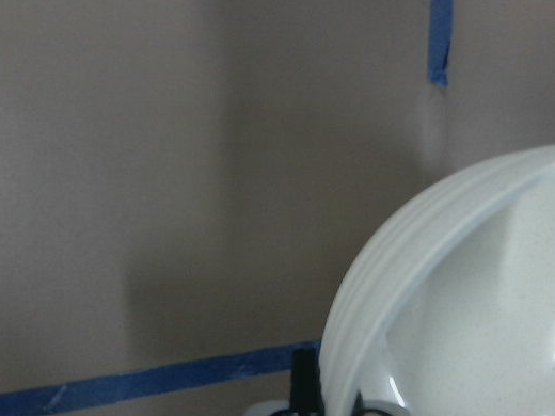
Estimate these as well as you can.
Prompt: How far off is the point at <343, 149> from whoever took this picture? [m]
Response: 0.176 meters

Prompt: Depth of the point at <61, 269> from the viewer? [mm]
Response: 154 millimeters

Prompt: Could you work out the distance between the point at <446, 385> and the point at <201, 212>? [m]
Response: 0.117 meters

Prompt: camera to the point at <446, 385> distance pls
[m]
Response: 0.193 meters

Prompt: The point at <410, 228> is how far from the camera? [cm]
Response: 13.9 centimeters

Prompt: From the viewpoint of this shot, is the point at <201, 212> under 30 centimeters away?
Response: yes

